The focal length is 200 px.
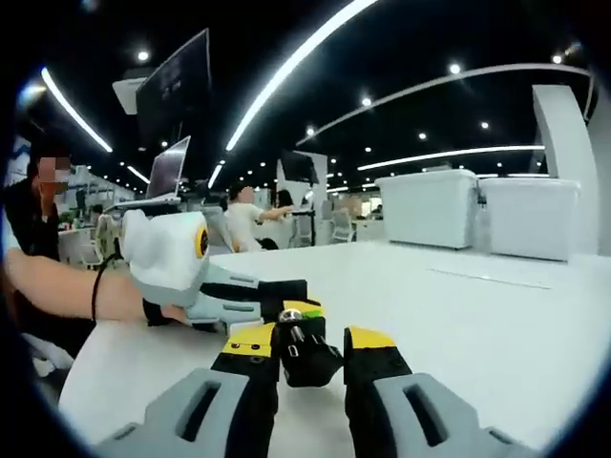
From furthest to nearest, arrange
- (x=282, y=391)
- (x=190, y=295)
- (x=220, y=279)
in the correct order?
(x=220, y=279) → (x=190, y=295) → (x=282, y=391)

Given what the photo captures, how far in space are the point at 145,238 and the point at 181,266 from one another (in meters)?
0.036

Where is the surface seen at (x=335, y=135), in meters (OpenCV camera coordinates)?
(0.501, -2.205, 4.343)

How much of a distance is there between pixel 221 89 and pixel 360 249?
120.45 inches

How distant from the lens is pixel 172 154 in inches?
24.83

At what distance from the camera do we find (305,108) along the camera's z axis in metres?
3.150

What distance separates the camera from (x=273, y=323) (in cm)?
10.3

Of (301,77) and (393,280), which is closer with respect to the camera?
(393,280)

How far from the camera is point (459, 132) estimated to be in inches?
126.76

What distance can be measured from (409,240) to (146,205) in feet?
3.171

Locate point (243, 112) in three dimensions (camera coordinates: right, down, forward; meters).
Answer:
(-1.227, -2.062, 2.930)

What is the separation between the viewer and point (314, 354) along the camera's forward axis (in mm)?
85

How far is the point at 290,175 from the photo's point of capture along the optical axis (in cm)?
209.4

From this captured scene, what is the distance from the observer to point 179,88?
1.662 ft

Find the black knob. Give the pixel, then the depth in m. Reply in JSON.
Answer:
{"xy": [307, 358], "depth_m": 0.085}

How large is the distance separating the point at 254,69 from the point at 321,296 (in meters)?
2.898

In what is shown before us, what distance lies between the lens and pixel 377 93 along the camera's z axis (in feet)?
8.486

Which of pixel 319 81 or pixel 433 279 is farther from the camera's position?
pixel 319 81
